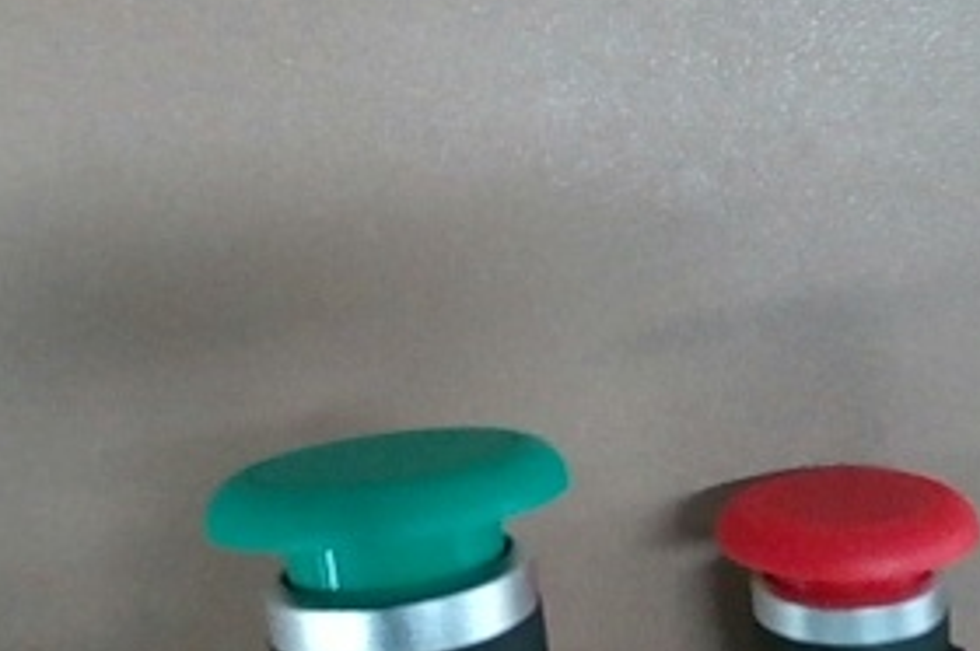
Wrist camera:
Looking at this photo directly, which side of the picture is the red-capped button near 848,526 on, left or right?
right
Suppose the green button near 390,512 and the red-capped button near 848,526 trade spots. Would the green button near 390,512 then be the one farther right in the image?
yes
